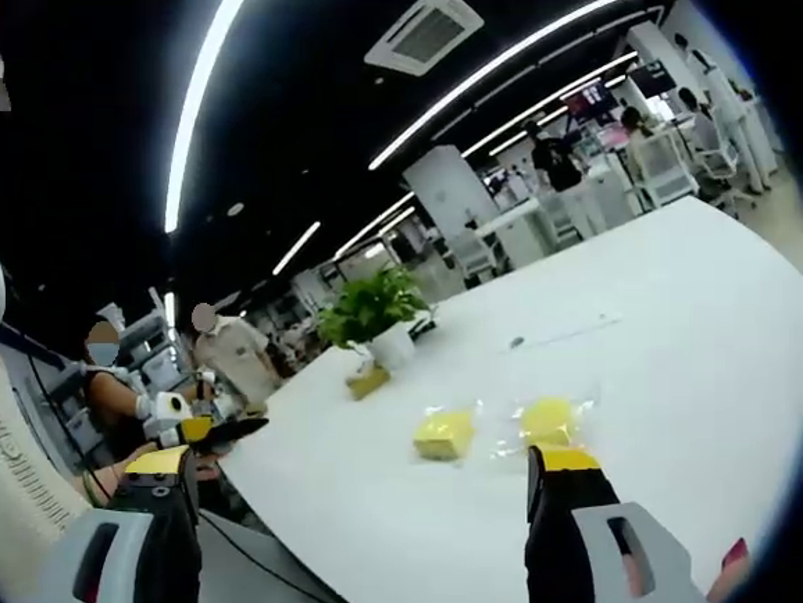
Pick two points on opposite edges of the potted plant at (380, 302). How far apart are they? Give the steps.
Actual size: about 27.8 cm
Edge pixels: (362, 343), (396, 267)
Size in the image = sqrt((396 - 362)^2 + (343 - 267)^2) = 83 px
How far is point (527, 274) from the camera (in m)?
0.962
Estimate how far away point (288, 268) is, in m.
5.957
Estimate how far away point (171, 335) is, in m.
2.291
